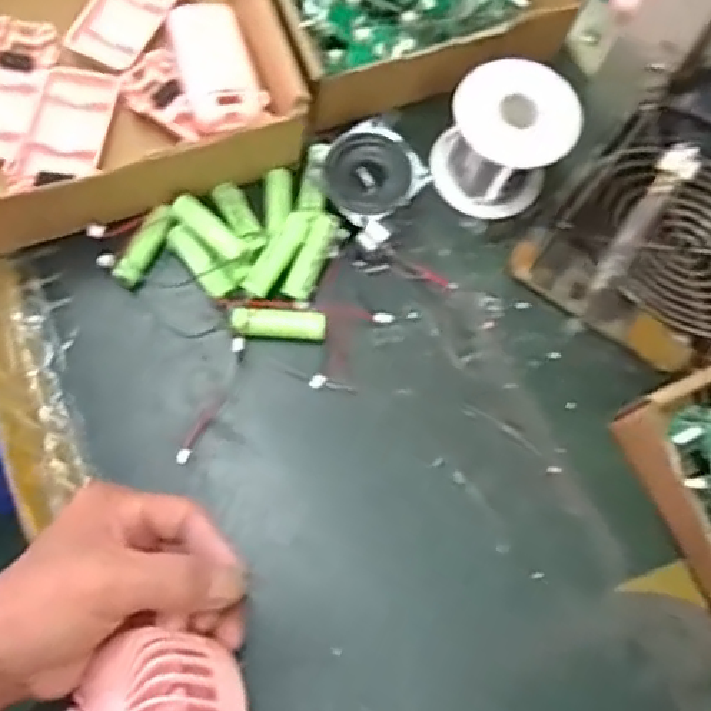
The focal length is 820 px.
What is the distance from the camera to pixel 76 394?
0.432m

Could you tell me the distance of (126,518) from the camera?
14.20 inches

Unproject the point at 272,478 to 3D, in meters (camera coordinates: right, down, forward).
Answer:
(-0.044, 0.064, 0.428)

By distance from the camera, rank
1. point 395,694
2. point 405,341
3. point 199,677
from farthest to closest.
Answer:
point 405,341
point 395,694
point 199,677

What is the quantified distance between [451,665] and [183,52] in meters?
0.370

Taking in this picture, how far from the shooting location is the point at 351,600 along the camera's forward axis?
415mm

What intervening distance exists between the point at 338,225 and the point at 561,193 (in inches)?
4.97

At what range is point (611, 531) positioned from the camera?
1.419 feet

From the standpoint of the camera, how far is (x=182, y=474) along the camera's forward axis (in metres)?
0.422

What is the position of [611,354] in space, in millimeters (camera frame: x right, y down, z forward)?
(139, -1, 466)

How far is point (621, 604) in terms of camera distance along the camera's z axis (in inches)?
16.55

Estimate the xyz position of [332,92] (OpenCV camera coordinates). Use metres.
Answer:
(-0.013, -0.149, 0.459)

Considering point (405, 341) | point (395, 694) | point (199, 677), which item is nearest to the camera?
point (199, 677)

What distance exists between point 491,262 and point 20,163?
27.4 cm

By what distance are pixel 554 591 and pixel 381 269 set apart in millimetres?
189

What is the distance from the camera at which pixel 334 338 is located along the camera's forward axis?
0.448m

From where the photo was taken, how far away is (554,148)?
1.429 feet

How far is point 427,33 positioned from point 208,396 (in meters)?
0.254

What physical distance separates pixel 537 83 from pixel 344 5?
13.5 centimetres

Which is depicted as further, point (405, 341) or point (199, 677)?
point (405, 341)

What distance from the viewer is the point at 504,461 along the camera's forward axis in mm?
442

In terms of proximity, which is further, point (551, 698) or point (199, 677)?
point (551, 698)
